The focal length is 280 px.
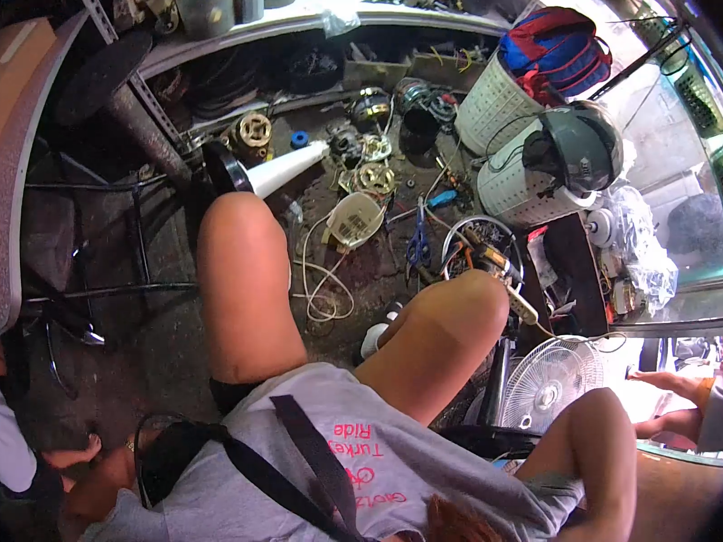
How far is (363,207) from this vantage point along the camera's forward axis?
31.50 inches

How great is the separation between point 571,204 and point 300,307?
0.80 metres

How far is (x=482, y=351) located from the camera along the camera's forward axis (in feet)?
1.25

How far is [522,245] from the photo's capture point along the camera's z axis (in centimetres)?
79.2

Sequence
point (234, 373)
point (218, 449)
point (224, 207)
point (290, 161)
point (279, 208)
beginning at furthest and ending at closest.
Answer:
point (279, 208), point (290, 161), point (234, 373), point (224, 207), point (218, 449)

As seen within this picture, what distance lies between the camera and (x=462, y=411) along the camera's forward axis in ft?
2.45

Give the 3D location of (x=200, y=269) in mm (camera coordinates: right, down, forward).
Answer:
(-210, -2, 323)

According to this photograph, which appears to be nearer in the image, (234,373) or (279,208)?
(234,373)

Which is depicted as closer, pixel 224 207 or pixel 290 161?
pixel 224 207

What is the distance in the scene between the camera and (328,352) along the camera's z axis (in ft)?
2.51

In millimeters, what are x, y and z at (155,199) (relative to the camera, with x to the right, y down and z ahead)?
(-654, -230, 692)

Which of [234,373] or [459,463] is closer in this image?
[459,463]

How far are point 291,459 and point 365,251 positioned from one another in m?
0.67

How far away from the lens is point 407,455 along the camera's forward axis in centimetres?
21.9

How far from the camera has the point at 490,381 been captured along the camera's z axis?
0.68 metres

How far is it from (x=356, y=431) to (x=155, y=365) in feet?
2.65

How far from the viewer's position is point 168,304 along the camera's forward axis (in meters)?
0.69

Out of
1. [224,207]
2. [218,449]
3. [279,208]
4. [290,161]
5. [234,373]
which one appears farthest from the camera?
[279,208]

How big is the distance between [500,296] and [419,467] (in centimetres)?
25.4

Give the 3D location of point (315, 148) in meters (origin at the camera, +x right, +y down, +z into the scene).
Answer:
(-0.128, -0.349, 0.736)

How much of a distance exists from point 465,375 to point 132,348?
3.201ft

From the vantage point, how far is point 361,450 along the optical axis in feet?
0.71

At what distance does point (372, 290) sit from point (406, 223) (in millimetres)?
224
